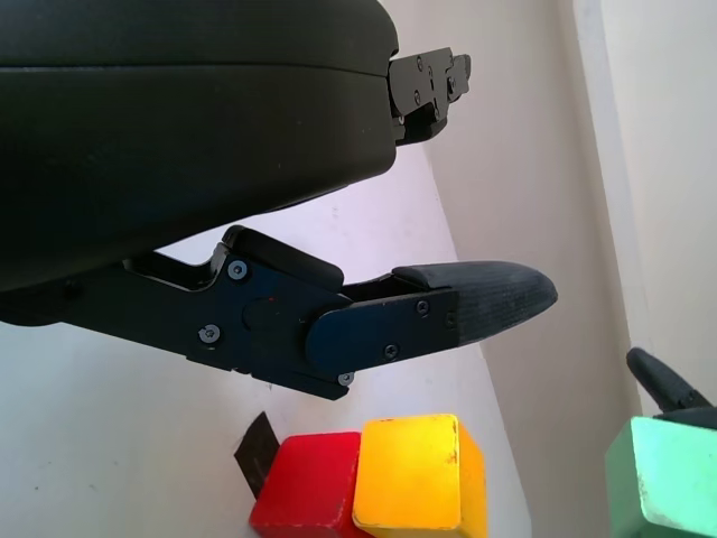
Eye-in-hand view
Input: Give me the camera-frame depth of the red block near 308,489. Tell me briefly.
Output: That's 18.7 cm.
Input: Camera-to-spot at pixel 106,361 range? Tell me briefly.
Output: Close to 15.0 cm.
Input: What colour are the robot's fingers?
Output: The robot's fingers are black.
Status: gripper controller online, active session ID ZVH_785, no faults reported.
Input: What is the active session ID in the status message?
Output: The active session ID is ZVH_785.
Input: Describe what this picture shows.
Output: Black robotic fingers with visible screws reach over a pale surface, with red, yellow and mint green blocks near the bottom of the view.
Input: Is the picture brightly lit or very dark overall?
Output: Brightly lit
